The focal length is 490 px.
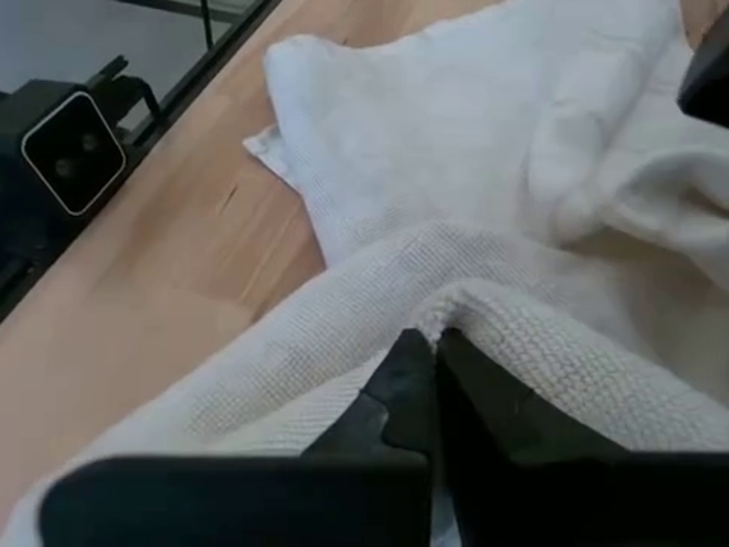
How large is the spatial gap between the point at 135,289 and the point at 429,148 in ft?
0.511

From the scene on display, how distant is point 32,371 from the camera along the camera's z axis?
0.619 feet

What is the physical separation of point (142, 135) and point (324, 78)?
0.338 ft

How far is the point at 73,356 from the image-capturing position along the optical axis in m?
0.192

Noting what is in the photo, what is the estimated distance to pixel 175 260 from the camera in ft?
0.722

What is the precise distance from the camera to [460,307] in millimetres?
101

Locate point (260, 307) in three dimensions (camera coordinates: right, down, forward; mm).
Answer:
(-43, 14, 205)

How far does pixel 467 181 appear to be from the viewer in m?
0.242

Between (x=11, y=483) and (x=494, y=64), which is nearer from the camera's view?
(x=11, y=483)

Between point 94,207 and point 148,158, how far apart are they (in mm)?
41

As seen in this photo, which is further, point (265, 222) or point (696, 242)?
point (265, 222)

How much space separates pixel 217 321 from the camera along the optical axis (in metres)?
0.201

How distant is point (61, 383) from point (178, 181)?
11.0cm

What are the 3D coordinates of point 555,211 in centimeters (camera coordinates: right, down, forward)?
(8.3, -2.7, 20.8)

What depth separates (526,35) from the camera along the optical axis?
31.0cm

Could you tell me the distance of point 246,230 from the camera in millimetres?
230

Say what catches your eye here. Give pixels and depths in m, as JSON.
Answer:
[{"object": "towel", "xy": [470, 318], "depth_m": 0.100}]
